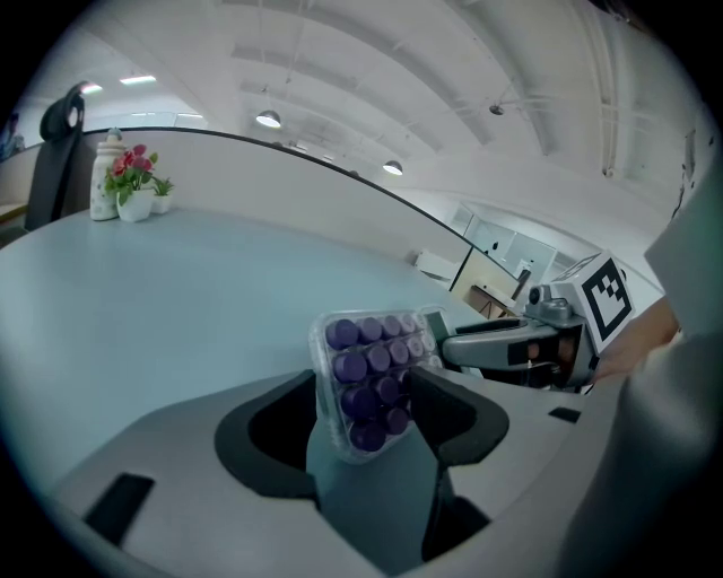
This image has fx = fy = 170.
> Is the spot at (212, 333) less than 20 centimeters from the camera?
Yes
